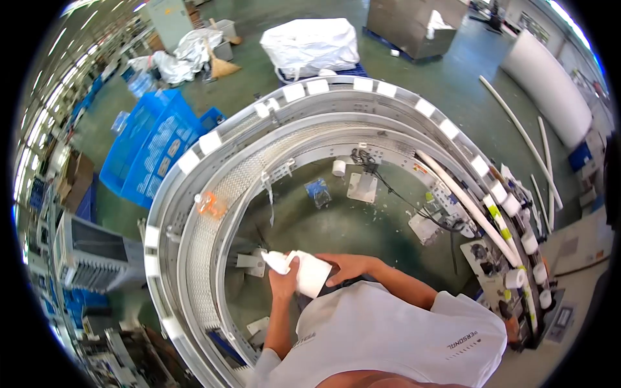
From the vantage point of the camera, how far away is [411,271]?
5.215 ft

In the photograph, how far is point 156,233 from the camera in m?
0.817

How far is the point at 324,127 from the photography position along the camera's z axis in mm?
1093

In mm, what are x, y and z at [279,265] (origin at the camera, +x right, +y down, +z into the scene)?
(-92, 205, 449)

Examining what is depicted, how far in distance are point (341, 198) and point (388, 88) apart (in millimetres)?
1019

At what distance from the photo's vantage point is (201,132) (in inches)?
56.80

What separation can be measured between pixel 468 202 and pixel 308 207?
4.063 feet

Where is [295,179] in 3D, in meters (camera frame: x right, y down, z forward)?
(-0.206, -0.020, 1.889)

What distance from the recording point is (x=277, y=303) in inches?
16.76

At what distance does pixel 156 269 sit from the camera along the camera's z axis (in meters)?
0.724

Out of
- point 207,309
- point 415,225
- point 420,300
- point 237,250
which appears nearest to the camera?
point 420,300

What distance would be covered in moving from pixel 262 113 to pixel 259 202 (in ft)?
3.015

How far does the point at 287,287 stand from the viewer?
0.438 metres

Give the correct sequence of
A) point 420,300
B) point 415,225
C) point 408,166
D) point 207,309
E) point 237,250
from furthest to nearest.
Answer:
point 415,225 > point 237,250 > point 408,166 > point 207,309 > point 420,300

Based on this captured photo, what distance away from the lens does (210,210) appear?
0.814 meters

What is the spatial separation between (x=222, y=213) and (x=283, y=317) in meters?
0.639

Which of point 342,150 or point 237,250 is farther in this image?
point 237,250

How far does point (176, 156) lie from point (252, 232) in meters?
0.945

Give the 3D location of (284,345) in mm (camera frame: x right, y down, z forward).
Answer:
(-83, 416, 373)

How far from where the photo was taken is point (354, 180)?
1847 millimetres

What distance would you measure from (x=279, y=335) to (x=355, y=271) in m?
0.258

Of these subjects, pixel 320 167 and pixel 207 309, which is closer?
pixel 207 309

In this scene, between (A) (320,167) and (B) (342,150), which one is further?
(A) (320,167)
